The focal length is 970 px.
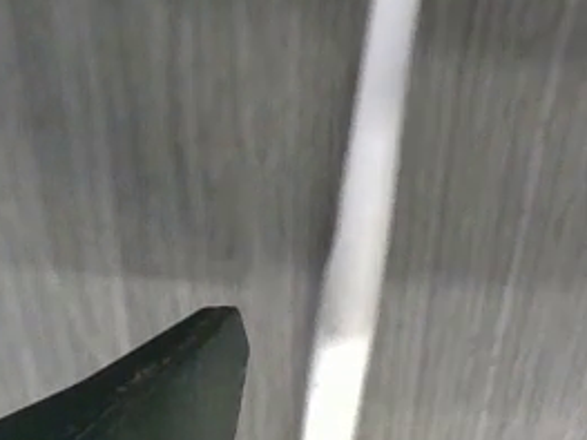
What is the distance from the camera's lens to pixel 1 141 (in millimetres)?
152

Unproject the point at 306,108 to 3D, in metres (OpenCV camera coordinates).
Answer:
(0.002, -0.016, 0.139)

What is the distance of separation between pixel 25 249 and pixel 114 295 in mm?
16

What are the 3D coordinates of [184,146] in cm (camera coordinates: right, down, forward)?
(-1.5, -1.1, 14.7)

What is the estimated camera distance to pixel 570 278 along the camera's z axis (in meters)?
0.151

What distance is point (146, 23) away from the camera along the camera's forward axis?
0.134 meters

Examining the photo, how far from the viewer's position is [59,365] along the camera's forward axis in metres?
0.185

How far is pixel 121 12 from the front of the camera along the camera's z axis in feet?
0.440

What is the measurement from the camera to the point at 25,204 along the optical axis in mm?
160

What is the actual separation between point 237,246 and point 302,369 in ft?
0.099

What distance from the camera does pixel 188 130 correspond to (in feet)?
0.475

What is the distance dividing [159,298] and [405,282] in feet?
0.138

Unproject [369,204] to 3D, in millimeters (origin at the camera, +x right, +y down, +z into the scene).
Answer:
(12, -2, 145)

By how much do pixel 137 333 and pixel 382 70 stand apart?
72 millimetres

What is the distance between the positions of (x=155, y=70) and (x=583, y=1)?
0.195 feet

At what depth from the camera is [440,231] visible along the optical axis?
0.489ft

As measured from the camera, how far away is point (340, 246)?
0.495ft
